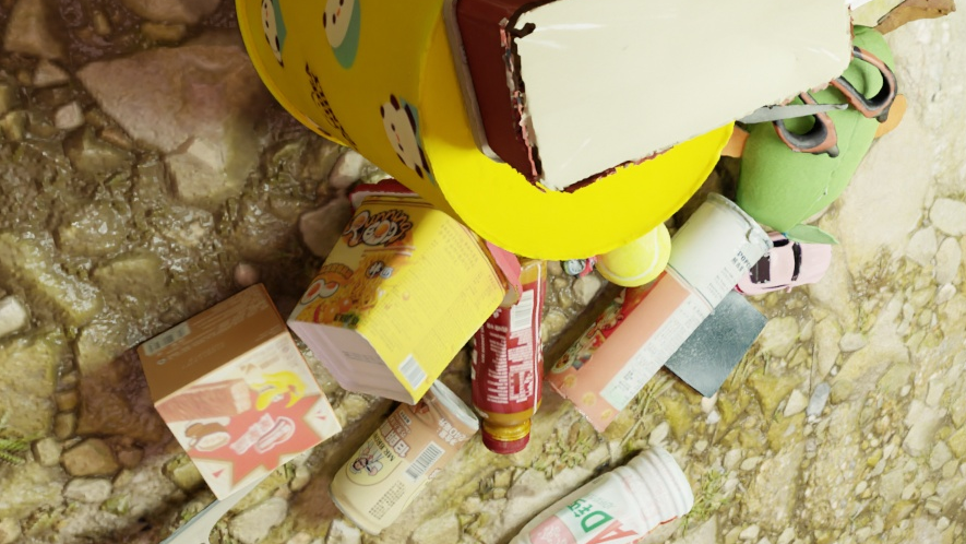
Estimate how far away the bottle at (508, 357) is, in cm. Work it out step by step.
Edges: (522, 260), (516, 452)
True size parallel to the image plane ≈ 15.2 cm
Apparent size = √((522 − 516)² + (452 − 260)²) = 192 px
Focal length ≈ 1000 px
Distance from the camera = focal length × true size ÷ apparent size = 1000 × 15.2 ÷ 192 = 79.2 cm
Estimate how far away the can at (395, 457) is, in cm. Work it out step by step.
Edges: (458, 397), (346, 517)
True size parallel to the image plane ≈ 12.8 cm
Apparent size = √((458 − 346)² + (517 − 397)²) = 164 px
Distance from the camera = focal length × true size ÷ apparent size = 1000 × 12.8 ÷ 164 = 78.0 cm
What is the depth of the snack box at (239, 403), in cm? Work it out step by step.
Edges: (191, 318), (274, 469)
True size parallel to the image plane ≈ 11.8 cm
Apparent size = √((274 − 191)² + (469 − 318)²) = 172 px
Distance from the camera = focal length × true size ÷ apparent size = 1000 × 11.8 ÷ 172 = 68.6 cm
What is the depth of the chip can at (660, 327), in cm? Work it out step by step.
Edges: (746, 213), (574, 403)
True size parallel to the image plane ≈ 21.6 cm
Apparent size = √((746 − 574)² + (403 − 213)²) = 256 px
Distance from the camera = focal length × true size ÷ apparent size = 1000 × 21.6 ÷ 256 = 84.4 cm
